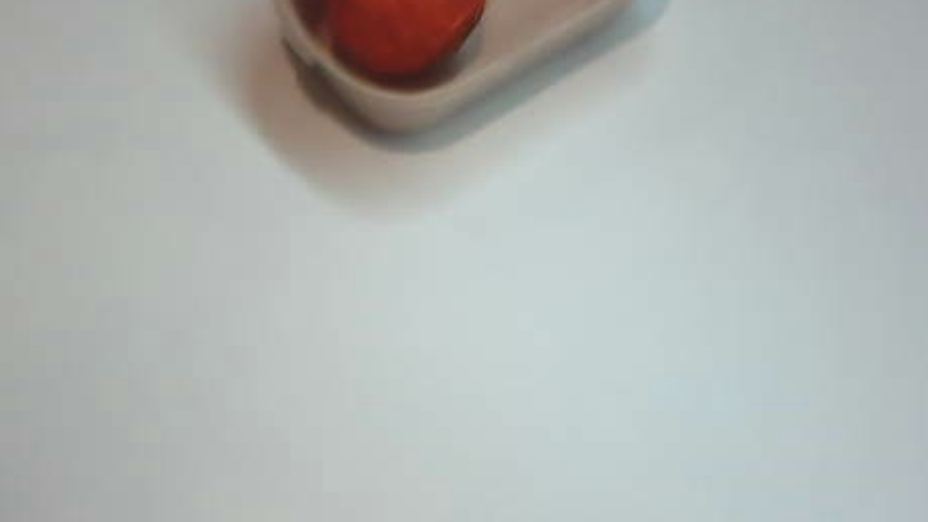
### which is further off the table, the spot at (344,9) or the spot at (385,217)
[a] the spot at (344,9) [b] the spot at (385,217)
a

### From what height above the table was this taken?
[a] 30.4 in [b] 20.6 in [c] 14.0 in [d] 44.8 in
c

